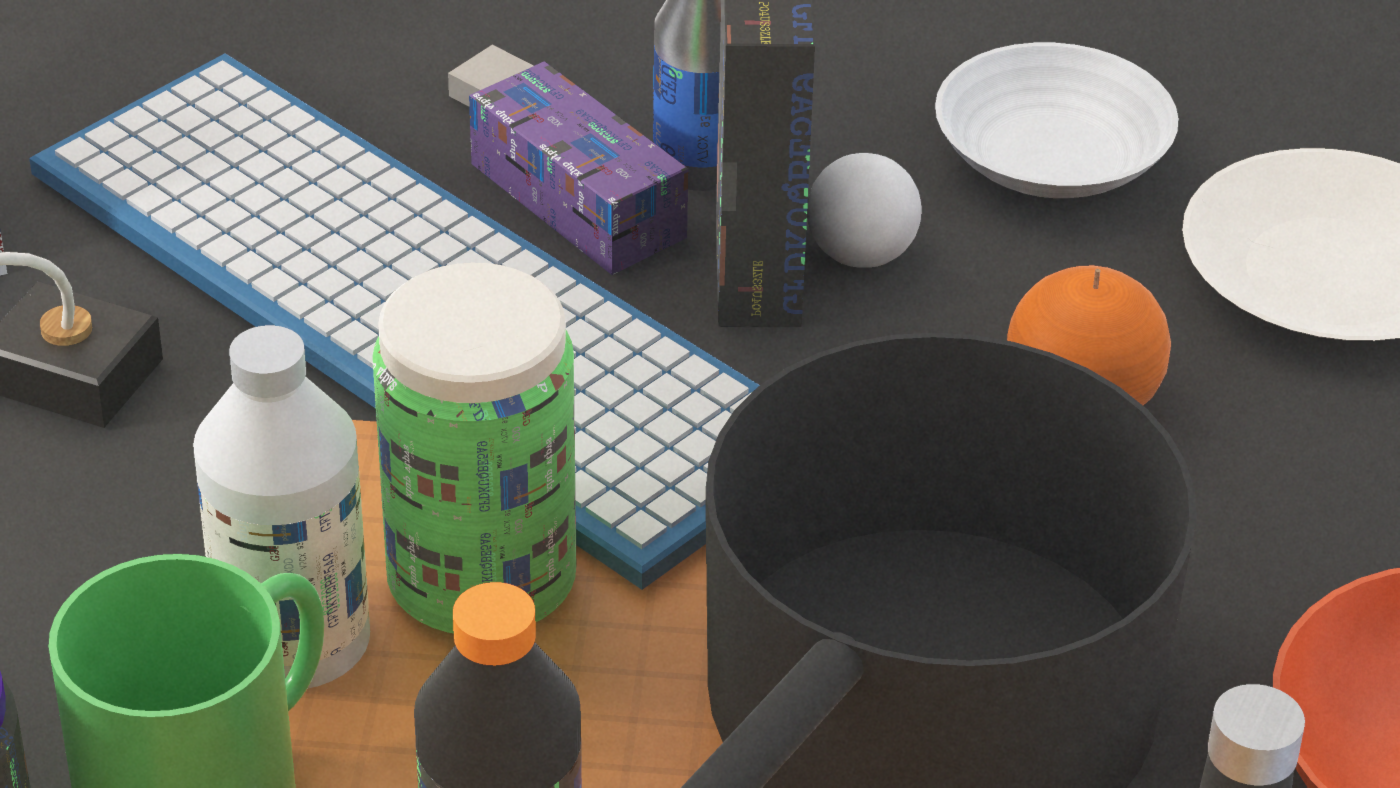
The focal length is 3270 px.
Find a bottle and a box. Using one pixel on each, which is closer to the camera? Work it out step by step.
Bottle: pixel (497, 703), depth ~ 120.0 cm
Box: pixel (579, 167), depth ~ 161.2 cm
Comparison: 120.0 < 161.2
Answer: bottle
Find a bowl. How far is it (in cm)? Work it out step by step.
Position in the image: (1056, 118)
Opposite edges: (938, 120), (1177, 120)
Apparent span = 1177 - 938 = 239 px
Actual span ~ 12.3 cm
Depth = focal length * actual span / apparent span = 3270 * 12.3 / 239 = 168.3 cm
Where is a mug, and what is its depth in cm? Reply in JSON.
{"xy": [178, 661], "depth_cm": 134.1}
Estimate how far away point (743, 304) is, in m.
1.581
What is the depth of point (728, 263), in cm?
156.4
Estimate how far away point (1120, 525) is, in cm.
141.3
